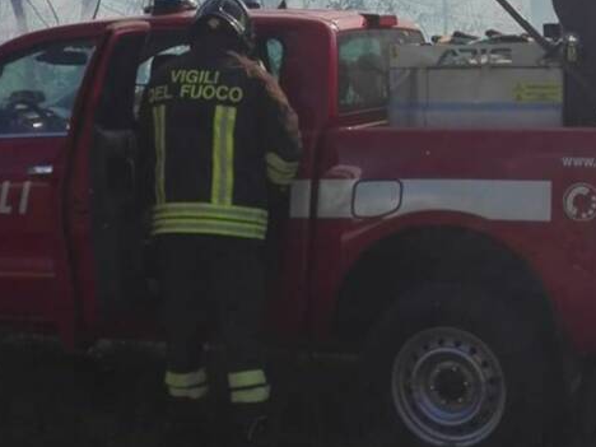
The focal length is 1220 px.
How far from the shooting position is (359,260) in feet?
14.7

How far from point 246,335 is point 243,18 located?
115cm

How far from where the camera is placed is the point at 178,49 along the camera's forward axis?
16.6 feet

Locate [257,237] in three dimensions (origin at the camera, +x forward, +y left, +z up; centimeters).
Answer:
(438, 14, -5)

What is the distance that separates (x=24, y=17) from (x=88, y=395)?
6.59 metres

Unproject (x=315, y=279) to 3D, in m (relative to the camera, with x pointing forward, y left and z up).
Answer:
(4.53, -0.06, -0.20)

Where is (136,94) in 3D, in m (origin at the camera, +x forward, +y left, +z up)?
(5.07, 0.66, 0.53)

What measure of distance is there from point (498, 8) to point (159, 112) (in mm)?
9043

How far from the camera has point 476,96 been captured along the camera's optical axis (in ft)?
15.0

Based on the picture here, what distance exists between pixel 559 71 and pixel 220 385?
6.17 ft

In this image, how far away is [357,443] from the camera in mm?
4460

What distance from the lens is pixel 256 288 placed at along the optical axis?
14.4 ft

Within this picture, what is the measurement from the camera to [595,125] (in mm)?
4575

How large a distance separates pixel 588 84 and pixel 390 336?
122cm

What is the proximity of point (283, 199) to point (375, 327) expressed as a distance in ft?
1.89

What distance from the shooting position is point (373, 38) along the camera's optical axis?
5093 millimetres

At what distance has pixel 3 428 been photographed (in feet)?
16.1

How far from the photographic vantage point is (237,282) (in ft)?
14.3
